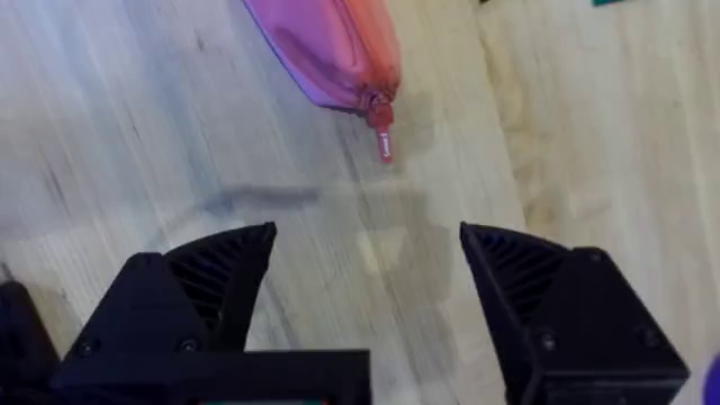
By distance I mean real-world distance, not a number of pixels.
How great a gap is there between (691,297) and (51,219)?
1.840 feet

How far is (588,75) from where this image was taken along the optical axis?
36.3cm

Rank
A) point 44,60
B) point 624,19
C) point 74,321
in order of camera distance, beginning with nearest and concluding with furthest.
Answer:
point 44,60 < point 74,321 < point 624,19

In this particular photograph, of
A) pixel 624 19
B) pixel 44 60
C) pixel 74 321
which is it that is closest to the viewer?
pixel 44 60

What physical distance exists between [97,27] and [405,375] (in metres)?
0.355

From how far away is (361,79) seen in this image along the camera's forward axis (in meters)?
0.250

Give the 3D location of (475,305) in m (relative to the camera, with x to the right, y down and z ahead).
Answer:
(0.096, 0.095, 0.360)

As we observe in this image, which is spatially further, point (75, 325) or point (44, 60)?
point (75, 325)

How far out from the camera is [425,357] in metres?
0.356

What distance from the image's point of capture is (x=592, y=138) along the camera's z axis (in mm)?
369

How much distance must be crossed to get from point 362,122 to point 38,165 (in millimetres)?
231

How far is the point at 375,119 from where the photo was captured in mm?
318

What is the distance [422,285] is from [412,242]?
0.126 feet

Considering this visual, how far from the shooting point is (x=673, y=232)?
15.53 inches

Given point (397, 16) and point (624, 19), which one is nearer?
point (397, 16)

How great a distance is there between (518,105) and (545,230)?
11.3cm

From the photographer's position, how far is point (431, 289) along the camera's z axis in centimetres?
35.1

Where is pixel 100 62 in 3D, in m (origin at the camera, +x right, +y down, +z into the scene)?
(-0.183, -0.093, 0.285)

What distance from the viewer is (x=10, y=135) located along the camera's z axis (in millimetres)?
279

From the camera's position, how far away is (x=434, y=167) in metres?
0.341

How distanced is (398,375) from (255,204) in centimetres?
18.9

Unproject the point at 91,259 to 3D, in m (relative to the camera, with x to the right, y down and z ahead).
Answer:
(-0.198, 0.045, 0.298)

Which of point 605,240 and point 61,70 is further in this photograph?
point 605,240
